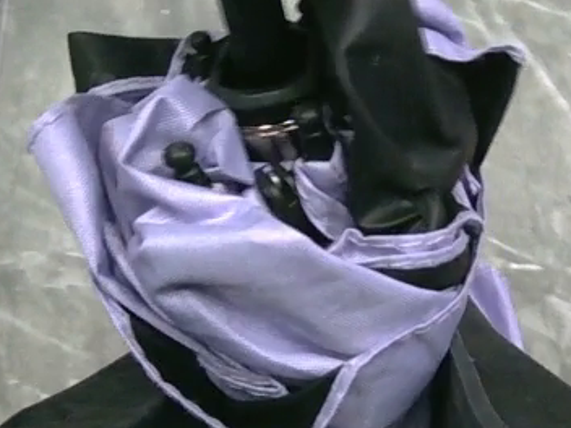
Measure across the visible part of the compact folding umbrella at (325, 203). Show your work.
Real size ≈ 5.3 cm
Edge pixels: (58, 198), (481, 206)
Size in the image = √((481 - 58)² + (206 - 198)²) = 423 px
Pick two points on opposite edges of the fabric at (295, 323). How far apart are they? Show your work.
Real size ≈ 4.4 cm
Edge pixels: (163, 390), (481, 231)
Size in the image = √((481 - 163)² + (390 - 231)²) = 356 px
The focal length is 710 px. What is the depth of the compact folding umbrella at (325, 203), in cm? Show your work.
Depth = focal length × real size / size in the image = 710 × 5.3 / 423 = 8.9 cm
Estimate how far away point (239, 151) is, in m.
0.085
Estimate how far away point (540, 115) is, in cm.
36.2
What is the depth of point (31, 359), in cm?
33.2
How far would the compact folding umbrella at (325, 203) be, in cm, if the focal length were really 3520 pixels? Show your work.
Depth = focal length × real size / size in the image = 3520 × 5.3 / 423 = 44.1 cm
